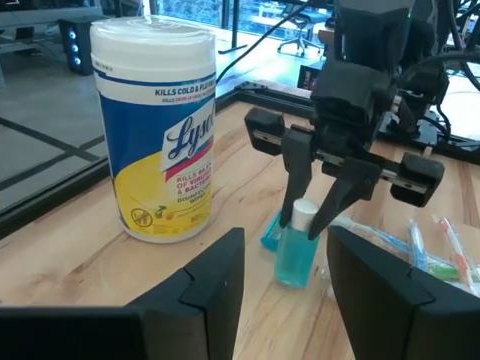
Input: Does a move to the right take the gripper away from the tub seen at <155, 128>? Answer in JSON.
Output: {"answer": true}
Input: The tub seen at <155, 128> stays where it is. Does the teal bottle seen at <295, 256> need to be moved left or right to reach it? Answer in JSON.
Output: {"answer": "left"}
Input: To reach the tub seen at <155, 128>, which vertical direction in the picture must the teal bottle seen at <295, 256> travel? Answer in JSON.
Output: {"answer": "up"}
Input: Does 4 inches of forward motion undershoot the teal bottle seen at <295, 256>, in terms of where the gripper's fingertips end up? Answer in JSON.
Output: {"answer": true}
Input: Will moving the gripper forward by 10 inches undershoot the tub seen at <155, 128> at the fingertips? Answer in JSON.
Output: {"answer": false}
